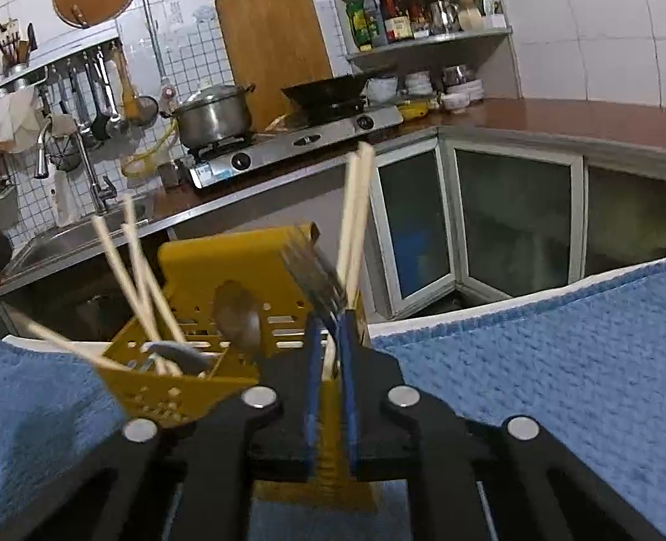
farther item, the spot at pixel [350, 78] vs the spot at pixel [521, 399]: The spot at pixel [350, 78]
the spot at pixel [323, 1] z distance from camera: 143.7 centimetres
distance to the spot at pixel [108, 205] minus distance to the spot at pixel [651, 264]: 95.5 centimetres
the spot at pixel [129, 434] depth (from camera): 6.7 centimetres
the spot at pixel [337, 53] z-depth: 155.4 centimetres
